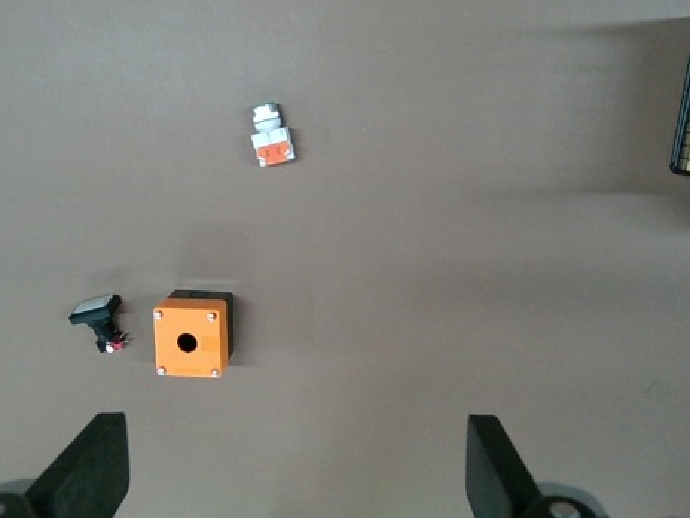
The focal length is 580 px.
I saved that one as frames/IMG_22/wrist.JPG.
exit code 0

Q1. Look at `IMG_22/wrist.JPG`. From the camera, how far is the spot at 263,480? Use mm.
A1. 726 mm

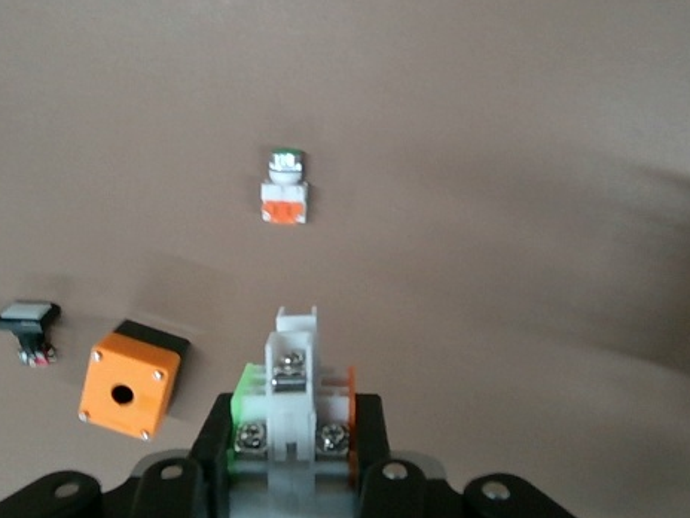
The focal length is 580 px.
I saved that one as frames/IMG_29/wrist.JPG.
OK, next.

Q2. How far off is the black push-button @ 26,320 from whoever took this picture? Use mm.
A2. 542 mm

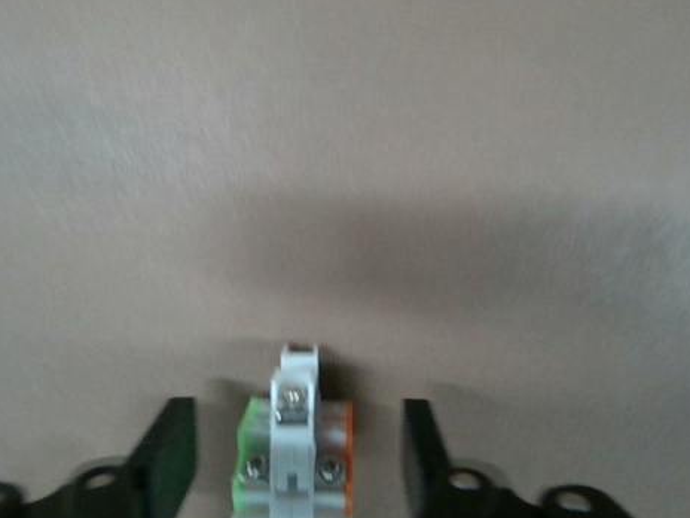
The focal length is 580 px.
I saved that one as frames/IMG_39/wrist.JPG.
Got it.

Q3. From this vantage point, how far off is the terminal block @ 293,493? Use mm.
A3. 143 mm

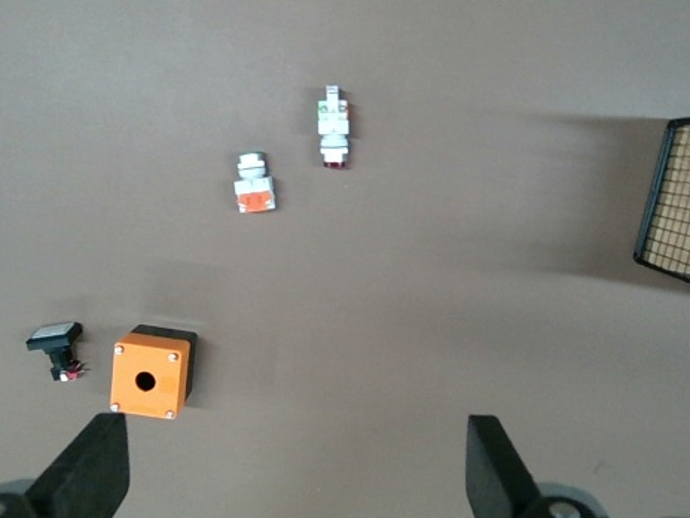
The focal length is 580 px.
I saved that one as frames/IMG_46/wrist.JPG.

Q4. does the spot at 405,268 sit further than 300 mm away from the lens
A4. Yes

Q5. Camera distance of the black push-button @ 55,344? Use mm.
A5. 635 mm

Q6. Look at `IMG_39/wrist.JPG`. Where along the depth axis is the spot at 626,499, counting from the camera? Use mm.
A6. 181 mm

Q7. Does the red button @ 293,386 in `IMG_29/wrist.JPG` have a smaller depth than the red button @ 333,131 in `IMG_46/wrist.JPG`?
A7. Yes

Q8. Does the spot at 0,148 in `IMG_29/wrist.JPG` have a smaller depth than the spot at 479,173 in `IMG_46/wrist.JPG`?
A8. Yes

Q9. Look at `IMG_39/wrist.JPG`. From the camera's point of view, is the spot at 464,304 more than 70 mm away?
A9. Yes

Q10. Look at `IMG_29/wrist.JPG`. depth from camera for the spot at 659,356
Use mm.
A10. 548 mm

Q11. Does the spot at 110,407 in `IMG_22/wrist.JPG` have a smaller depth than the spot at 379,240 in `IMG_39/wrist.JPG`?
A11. No

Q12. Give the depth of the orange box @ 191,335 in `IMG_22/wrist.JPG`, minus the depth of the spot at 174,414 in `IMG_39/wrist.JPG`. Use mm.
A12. 476 mm

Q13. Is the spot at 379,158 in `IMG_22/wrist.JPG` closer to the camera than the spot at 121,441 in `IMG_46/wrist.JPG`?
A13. No

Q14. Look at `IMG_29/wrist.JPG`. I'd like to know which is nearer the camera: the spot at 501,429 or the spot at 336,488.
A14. The spot at 336,488

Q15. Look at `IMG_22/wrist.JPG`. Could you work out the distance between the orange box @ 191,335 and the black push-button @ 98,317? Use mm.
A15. 116 mm

